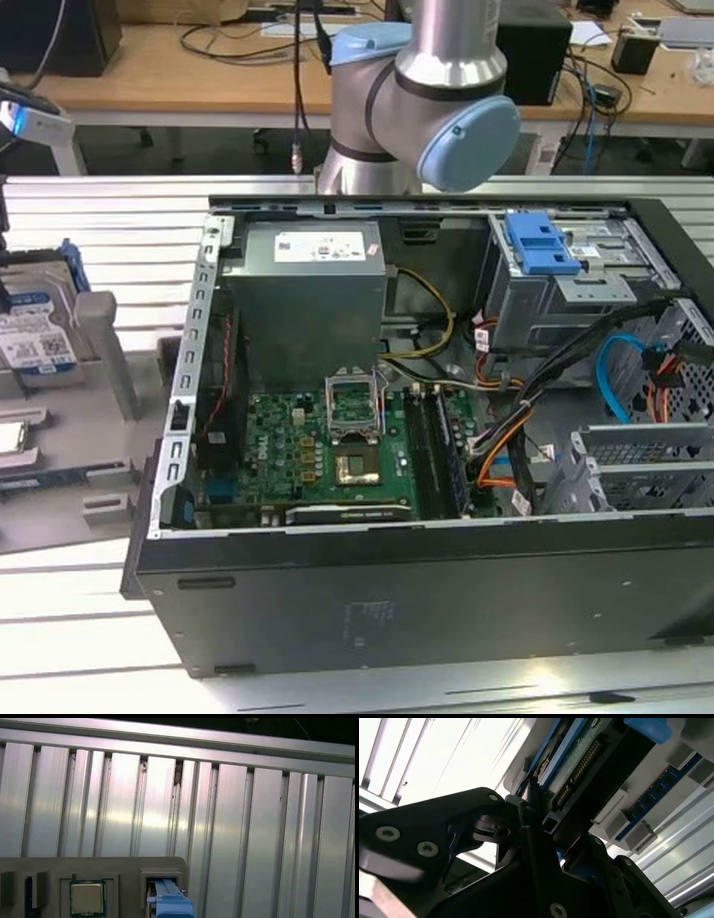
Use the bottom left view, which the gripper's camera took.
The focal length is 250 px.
From the look of it, the square silver CPU chip located at (x=87, y=898) is 25.7 cm from the camera.
The breadth of the square silver CPU chip located at (x=87, y=898) is about 3.3 cm.
